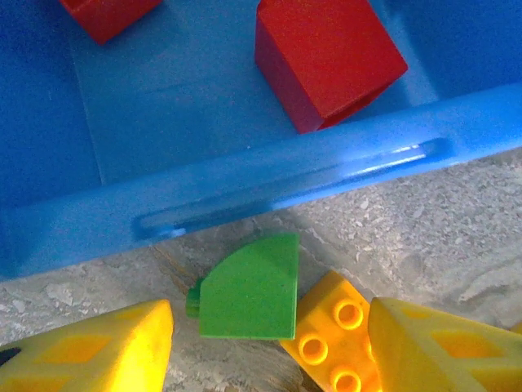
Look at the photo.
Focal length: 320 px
* **the yellow lego at 334,327 in-plane end effector correction:** Right 2.2 cm / down 1.3 cm
* **the green lego at 249,290 in-plane end effector correction:** Left 0.6 cm / up 0.6 cm
* **the red lego at 326,57 in-plane end effector correction:** Right 1.7 cm / up 6.8 cm
* **distance camera to the red lego at 326,57:** 9.5 cm
